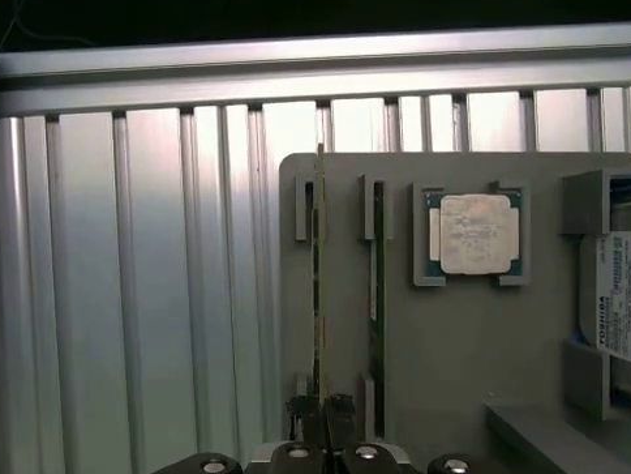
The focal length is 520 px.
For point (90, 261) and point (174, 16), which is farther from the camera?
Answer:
point (174, 16)
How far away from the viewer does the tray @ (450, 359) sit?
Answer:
11.5 in
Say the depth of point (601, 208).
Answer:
10.2 in
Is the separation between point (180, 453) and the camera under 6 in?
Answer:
nope
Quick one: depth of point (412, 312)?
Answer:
11.4 in
